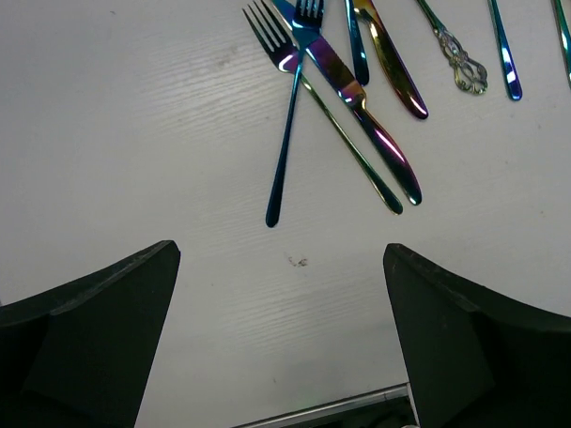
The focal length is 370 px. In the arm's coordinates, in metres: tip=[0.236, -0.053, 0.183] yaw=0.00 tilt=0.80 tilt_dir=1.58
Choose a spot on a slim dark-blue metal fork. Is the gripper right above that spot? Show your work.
Slim dark-blue metal fork: pixel (307, 22)
Spot straight below the gripper: (290, 210)
Error right in the image ≈ 0.014 m
Error up in the image ≈ 0.158 m
Image right, in the arm's axes = (cos(yaw), sin(yaw)) = (cos(0.00), sin(0.00)) = (1.000, 0.000)
Image up, in the arm's axes = (-sin(yaw), cos(yaw)) = (0.000, 1.000)
Move = error right × image right + error up × image up = 0.014 × (1.000, 0.000) + 0.158 × (0.000, 1.000) = (0.014, 0.158) m
New position = tip + move = (0.236, -0.053) + (0.014, 0.158) = (0.250, 0.105) m
Distance to move = √(0.014² + 0.158²) = 0.159 m
Lined up (within 0.02 m)? 0.159 ≥ 0.02, so no
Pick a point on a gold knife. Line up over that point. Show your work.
Gold knife: pixel (393, 66)
Spot straight below the gripper: (290, 210)
Error right in the image ≈ 0.085 m
Error up in the image ≈ 0.121 m
Image right, in the arm's axes = (cos(yaw), sin(yaw)) = (cos(0.00), sin(0.00)) = (1.000, 0.000)
Image up, in the arm's axes = (-sin(yaw), cos(yaw)) = (0.000, 1.000)
Move = error right × image right + error up × image up = 0.085 × (1.000, 0.000) + 0.121 × (0.000, 1.000) = (0.085, 0.121) m
New position = tip + move = (0.236, -0.053) + (0.085, 0.121) = (0.321, 0.068) m
Distance to move = √(0.085² + 0.121²) = 0.148 m
Lined up before the move (within 0.02 m)? 0.148 ≥ 0.02, so no
